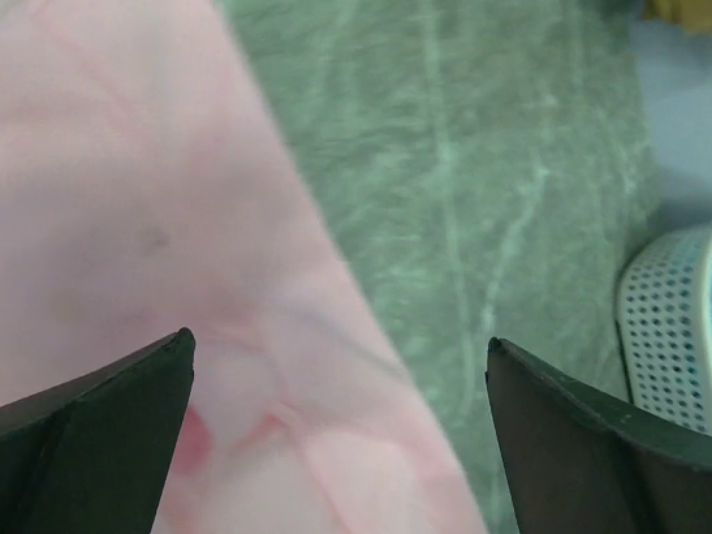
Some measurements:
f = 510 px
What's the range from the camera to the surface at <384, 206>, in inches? 11.9
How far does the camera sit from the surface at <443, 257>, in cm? 33.3
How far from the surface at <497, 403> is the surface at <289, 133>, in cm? 17.9
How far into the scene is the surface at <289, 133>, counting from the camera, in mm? 262
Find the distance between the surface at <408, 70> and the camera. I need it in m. 0.321
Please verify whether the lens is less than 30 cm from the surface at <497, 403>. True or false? True
